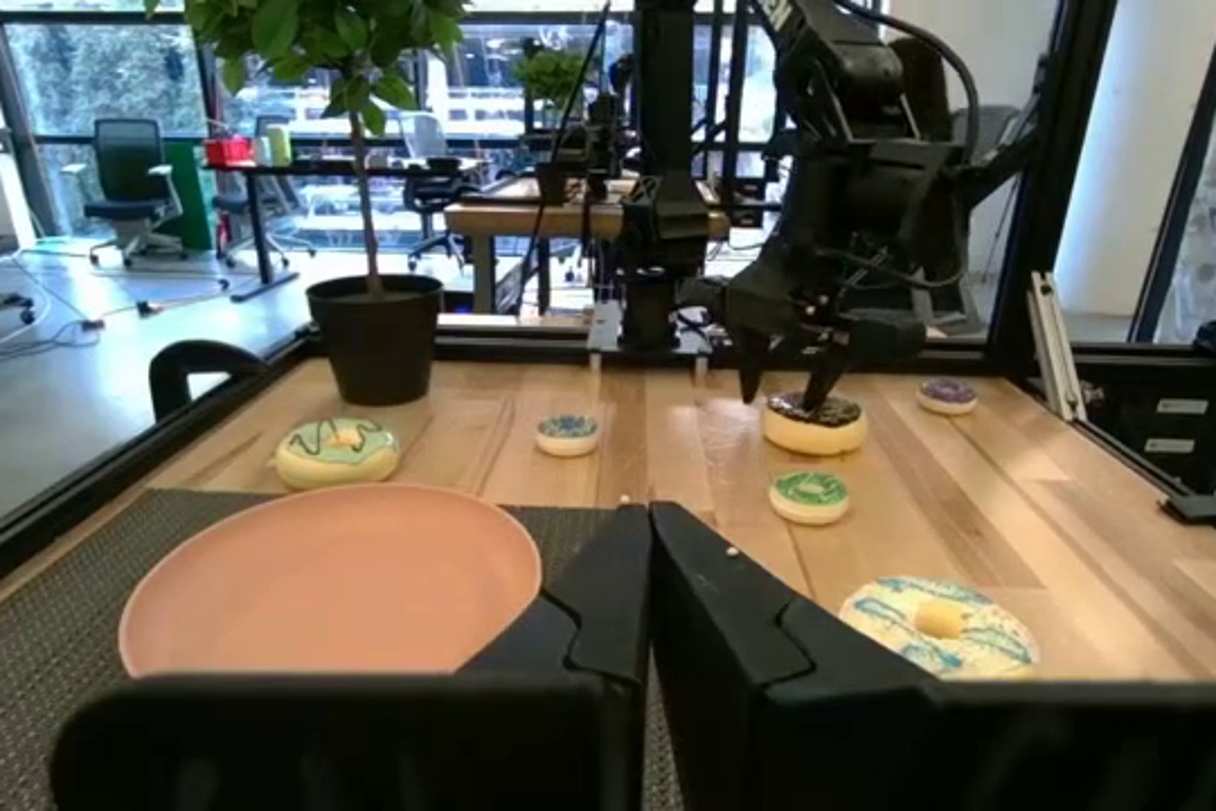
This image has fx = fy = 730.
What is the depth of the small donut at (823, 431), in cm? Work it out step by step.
Physical span ≈ 7.5 cm
Edge pixels: (764, 423), (865, 423)
Apparent span = 865 − 764 = 101 px
Depth = focal length × physical span ÷ apparent span = 730 × 7.5 ÷ 101 = 54.2 cm
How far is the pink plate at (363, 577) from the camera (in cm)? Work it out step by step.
Physical span ≈ 19.2 cm
Edge pixels: (142, 581), (538, 577)
Apparent span = √((538 − 142)² + (581 − 577)²) = 396 px
Depth = focal length × physical span ÷ apparent span = 730 × 19.2 ÷ 396 = 35.4 cm
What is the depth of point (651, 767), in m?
0.285
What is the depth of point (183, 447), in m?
0.557
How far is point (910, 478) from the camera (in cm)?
52.3
